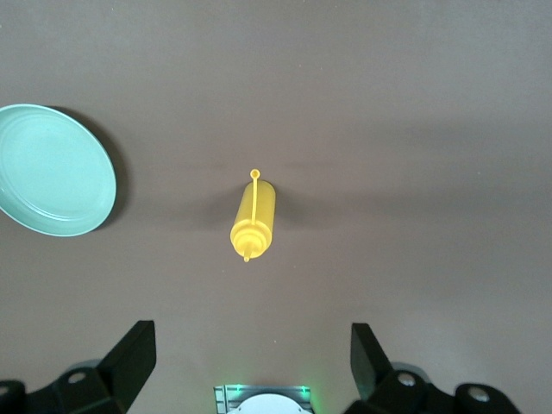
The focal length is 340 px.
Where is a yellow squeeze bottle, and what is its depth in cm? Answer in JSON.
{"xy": [252, 230], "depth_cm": 36.6}
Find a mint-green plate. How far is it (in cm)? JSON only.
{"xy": [58, 185], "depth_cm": 50.3}
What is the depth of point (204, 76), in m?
0.441
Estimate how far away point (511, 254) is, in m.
0.539
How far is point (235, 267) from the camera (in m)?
0.562
